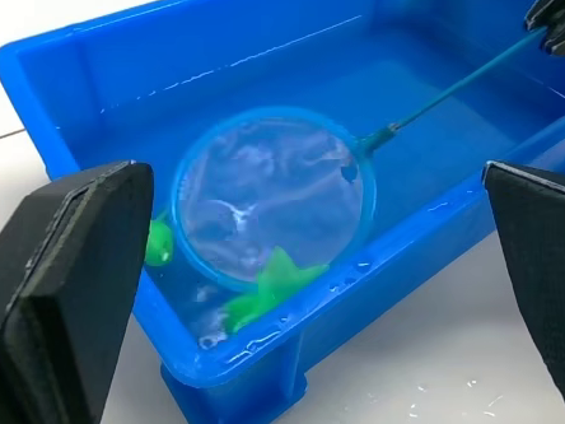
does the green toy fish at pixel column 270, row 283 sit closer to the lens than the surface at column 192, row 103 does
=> yes
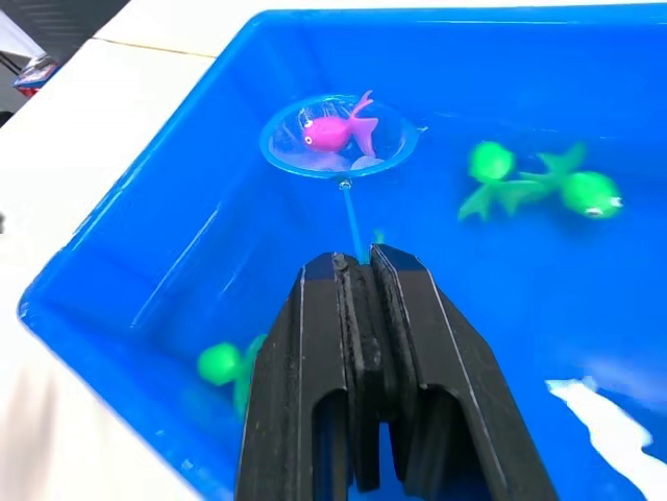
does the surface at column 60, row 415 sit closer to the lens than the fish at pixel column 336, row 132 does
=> no
